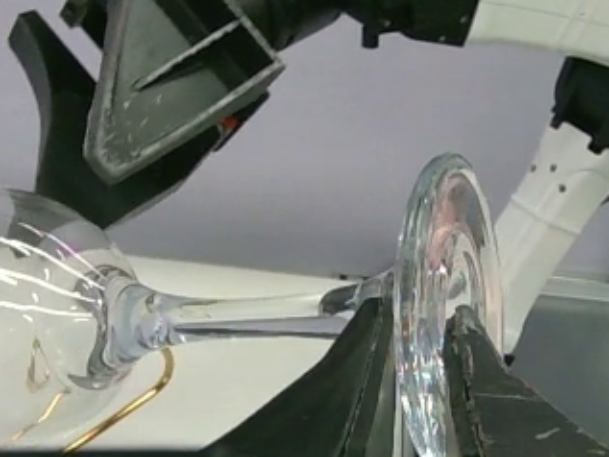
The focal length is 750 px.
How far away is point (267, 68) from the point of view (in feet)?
0.938

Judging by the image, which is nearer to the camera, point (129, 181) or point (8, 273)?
point (8, 273)

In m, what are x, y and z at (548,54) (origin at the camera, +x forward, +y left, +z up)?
(0.801, -0.269, 0.193)

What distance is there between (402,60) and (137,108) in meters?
0.595

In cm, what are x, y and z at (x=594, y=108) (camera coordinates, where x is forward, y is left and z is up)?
(54.0, -21.7, 9.1)

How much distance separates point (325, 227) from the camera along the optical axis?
3.141 ft

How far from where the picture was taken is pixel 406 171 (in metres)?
0.905

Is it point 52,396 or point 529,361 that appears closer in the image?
point 52,396

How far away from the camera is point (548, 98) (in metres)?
0.825

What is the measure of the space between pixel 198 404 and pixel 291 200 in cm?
29.4

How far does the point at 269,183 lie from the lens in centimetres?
93.3

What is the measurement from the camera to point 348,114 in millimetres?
866

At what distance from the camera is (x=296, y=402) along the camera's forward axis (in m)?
0.095

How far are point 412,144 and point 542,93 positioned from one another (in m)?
0.163

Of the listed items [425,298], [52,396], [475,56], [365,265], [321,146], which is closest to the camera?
[425,298]

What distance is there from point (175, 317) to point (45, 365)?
3.2 centimetres

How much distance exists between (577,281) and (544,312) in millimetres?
79

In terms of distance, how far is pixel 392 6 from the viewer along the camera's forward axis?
1.266 feet

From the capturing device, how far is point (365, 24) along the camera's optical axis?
0.401 meters

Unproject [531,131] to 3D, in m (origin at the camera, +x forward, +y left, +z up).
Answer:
(0.849, -0.264, 0.113)

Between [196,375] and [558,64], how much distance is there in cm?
51.1

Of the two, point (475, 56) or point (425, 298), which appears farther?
point (475, 56)

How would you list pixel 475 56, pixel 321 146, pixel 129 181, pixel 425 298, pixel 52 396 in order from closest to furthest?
pixel 425 298, pixel 52 396, pixel 129 181, pixel 475 56, pixel 321 146
